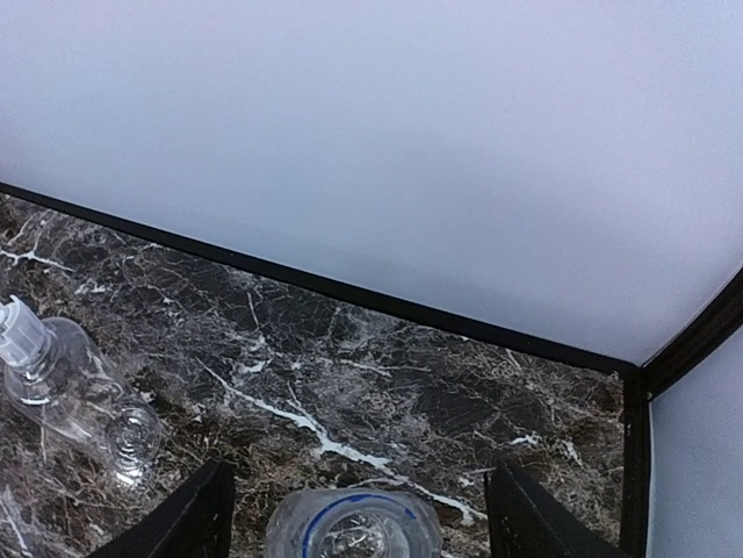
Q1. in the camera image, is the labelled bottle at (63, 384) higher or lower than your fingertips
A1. Higher

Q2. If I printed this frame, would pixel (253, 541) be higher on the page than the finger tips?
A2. No

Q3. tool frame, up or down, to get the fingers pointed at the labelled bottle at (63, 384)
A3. Down

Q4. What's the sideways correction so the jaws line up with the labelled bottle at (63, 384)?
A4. 17.5 cm left

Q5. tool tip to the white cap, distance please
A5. Roughly 18.9 cm

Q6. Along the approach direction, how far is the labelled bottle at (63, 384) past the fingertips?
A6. Roughly 7.6 cm

